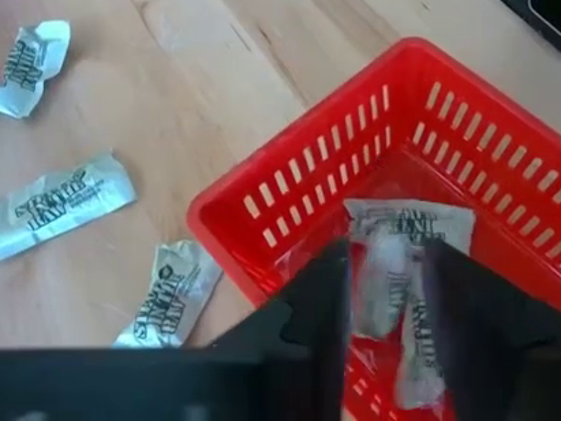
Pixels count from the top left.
Tool tip up/down in camera frame to the packet seen at (187, 272) ... down
end effector approach offset of the packet seen at (187, 272) ... 6.1 centimetres
the packet seen at (187, 272) lateral position vs fingertips ... left: 7.7 centimetres
